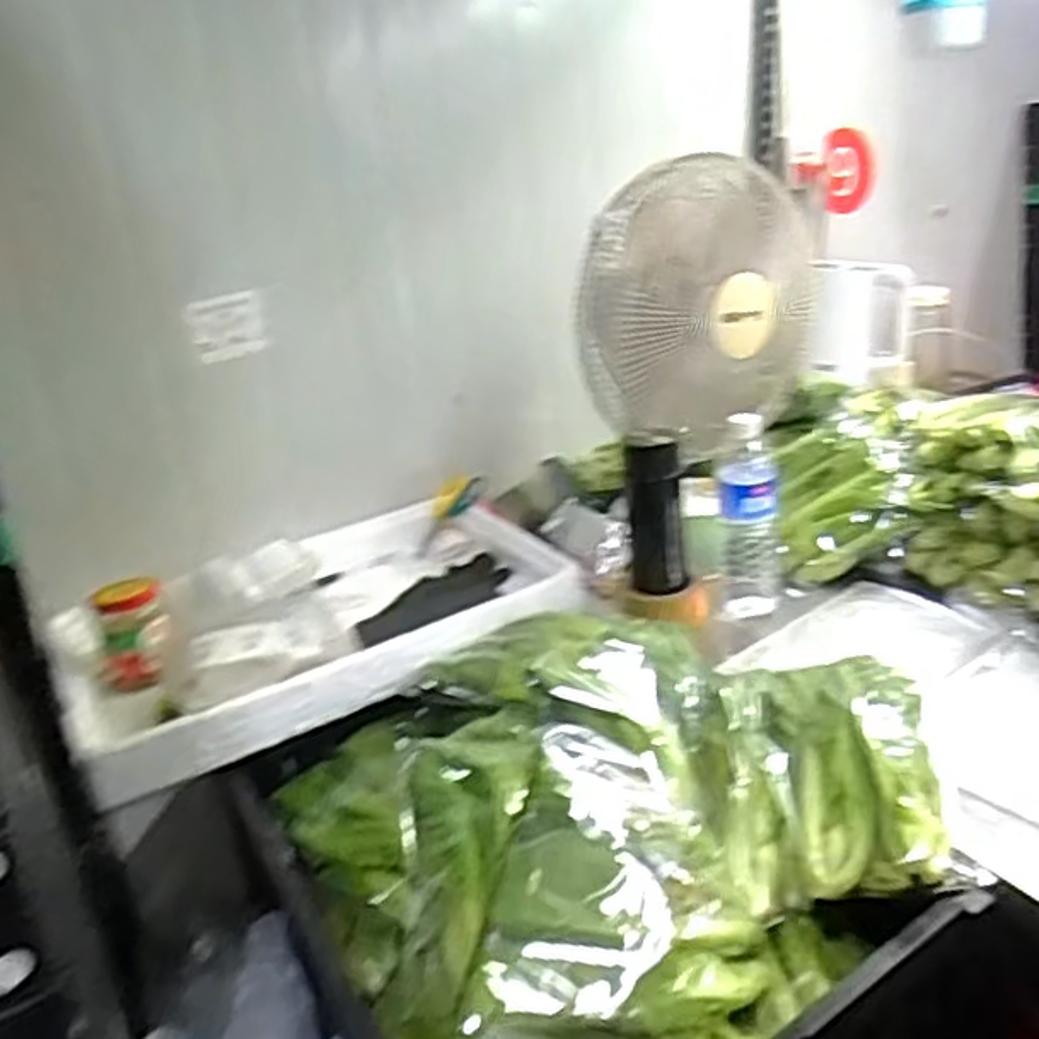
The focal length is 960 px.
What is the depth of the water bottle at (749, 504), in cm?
110.1
